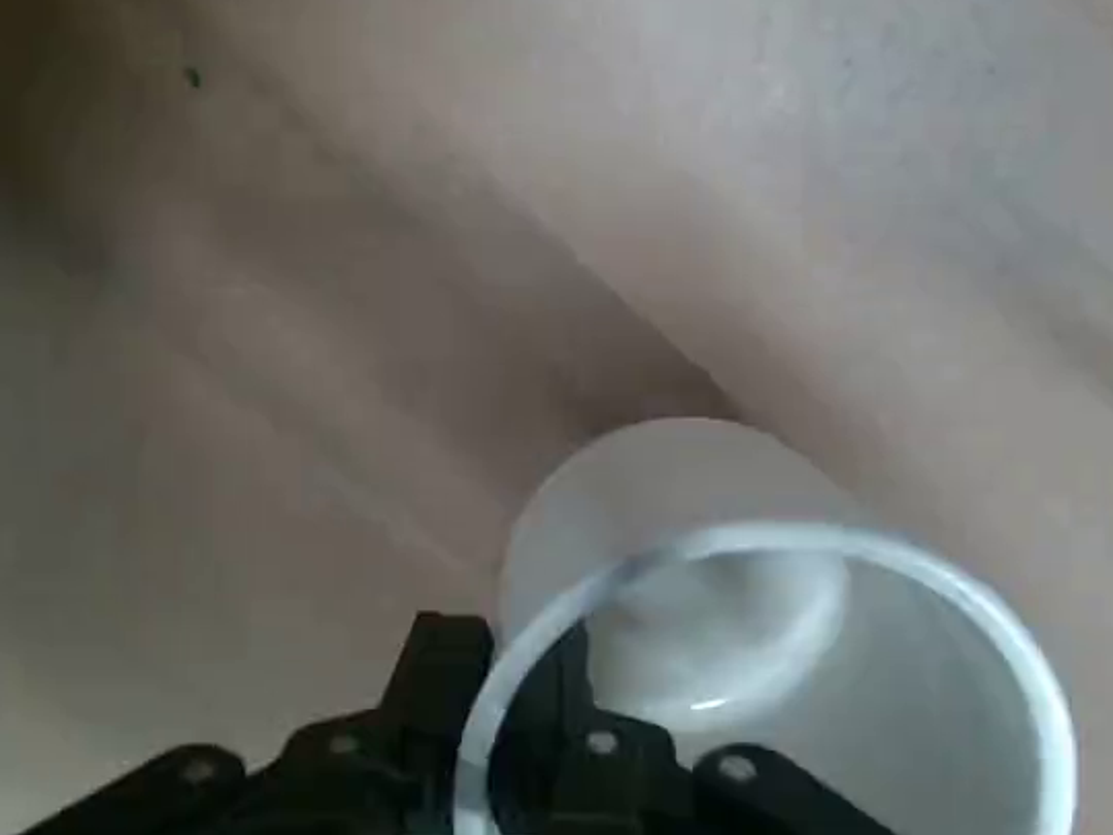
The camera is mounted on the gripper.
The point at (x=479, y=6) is 0 cm above the table.
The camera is 21 cm above the table.
